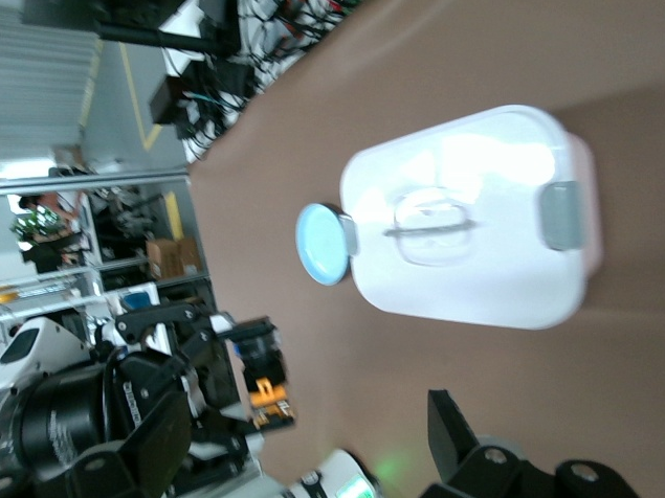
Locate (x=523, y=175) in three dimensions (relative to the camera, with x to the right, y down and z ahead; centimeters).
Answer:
(19.2, -7.4, 40.5)

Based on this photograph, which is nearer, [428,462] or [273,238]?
[428,462]

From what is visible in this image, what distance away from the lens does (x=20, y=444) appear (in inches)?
9.98

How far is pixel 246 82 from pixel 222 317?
0.890 m

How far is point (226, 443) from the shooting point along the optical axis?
0.998 ft

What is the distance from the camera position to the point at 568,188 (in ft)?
1.237

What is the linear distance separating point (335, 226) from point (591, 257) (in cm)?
49.9

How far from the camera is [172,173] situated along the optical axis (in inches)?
57.89

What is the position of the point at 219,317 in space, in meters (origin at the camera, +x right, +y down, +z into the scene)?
(-0.092, 0.056, 0.330)

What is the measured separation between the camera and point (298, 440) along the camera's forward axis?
3.986 feet

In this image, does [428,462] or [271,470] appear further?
[271,470]

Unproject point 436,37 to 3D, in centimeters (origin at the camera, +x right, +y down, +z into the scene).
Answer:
(16.0, -32.7, 62.0)

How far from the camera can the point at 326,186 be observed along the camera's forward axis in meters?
0.892

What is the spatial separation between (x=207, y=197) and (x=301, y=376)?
69.6 cm

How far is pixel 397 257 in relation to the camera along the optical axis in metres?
0.561

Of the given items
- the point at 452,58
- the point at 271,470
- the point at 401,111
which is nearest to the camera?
the point at 452,58

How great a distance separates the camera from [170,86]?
4.019 ft

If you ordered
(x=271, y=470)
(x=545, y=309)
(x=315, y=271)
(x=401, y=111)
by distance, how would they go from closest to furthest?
(x=545, y=309)
(x=401, y=111)
(x=315, y=271)
(x=271, y=470)

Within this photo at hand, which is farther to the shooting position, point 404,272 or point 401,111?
point 401,111

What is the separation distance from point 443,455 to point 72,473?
0.103 meters

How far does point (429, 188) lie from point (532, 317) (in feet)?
0.615

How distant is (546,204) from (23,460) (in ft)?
1.514

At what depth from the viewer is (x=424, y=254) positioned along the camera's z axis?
0.522m
